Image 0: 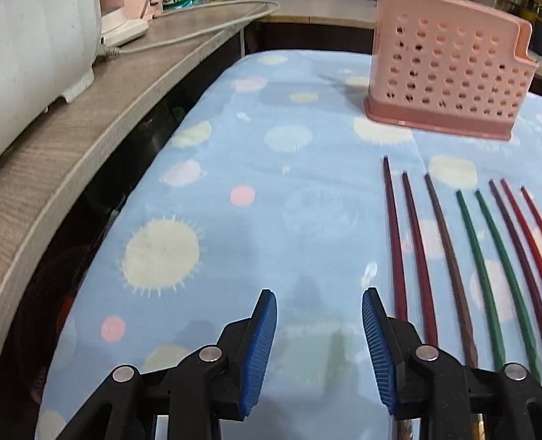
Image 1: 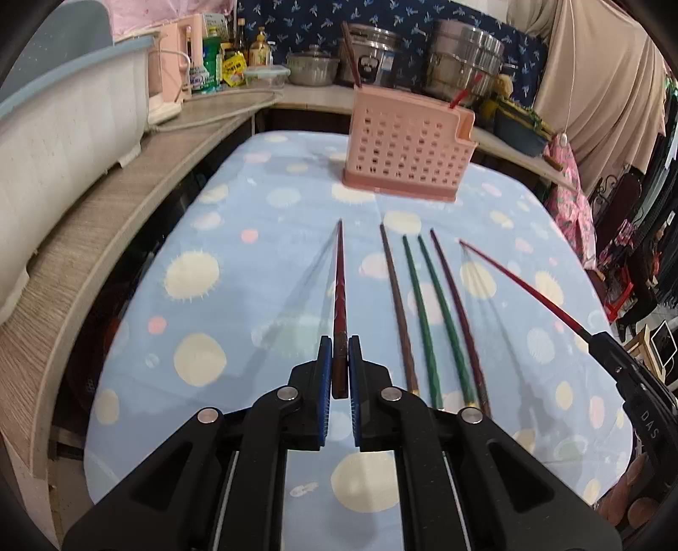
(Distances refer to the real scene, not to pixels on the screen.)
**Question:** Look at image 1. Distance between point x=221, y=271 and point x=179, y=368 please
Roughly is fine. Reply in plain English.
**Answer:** Straight line: 11 cm.

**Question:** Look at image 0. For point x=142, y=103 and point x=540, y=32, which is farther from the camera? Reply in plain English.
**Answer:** Point x=540, y=32 is the more distant one.

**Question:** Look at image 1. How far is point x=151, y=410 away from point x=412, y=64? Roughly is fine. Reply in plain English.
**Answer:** 115 cm or so.

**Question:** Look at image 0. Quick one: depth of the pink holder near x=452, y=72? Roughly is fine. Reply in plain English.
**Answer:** The pink holder near x=452, y=72 sits about 23 cm away.

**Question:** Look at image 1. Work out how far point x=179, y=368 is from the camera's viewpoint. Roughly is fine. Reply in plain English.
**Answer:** Around 17 cm.

